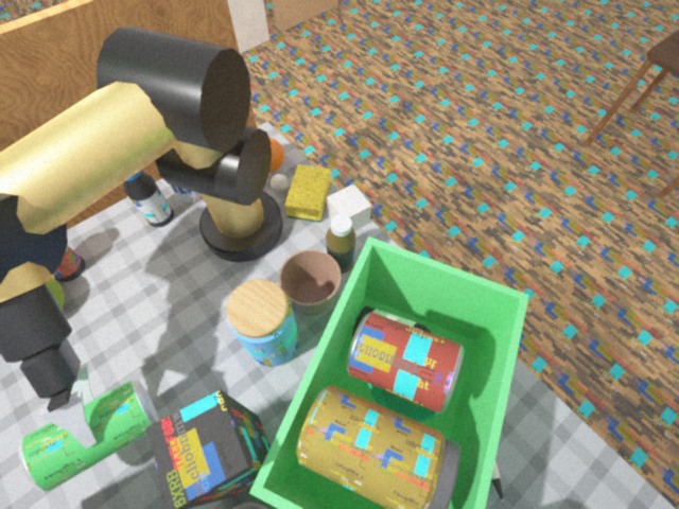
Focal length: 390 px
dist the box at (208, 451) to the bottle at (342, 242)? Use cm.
~32.4 centimetres
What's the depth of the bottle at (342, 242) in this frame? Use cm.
~57.1 centimetres
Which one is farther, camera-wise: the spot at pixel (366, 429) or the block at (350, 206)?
the block at (350, 206)
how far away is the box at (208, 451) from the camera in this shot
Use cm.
~33.7 centimetres
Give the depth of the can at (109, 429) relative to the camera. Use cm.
~42.4 centimetres
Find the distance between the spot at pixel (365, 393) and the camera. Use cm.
~55.3 centimetres
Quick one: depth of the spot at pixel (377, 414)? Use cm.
~38.1 centimetres
